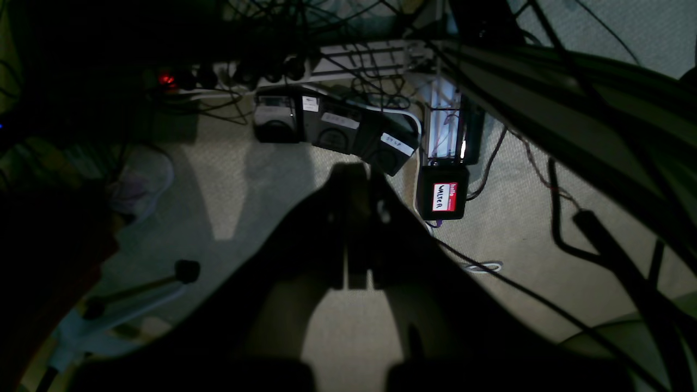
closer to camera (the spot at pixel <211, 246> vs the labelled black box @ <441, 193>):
the labelled black box @ <441, 193>
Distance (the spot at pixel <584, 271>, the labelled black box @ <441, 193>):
0.645 m
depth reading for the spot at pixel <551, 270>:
0.943 m
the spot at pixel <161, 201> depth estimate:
0.799 m
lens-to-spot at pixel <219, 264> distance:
0.906 m
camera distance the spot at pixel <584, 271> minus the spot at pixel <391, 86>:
0.318 m
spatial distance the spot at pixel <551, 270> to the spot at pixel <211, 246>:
1.061 m
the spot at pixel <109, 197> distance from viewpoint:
0.714 m
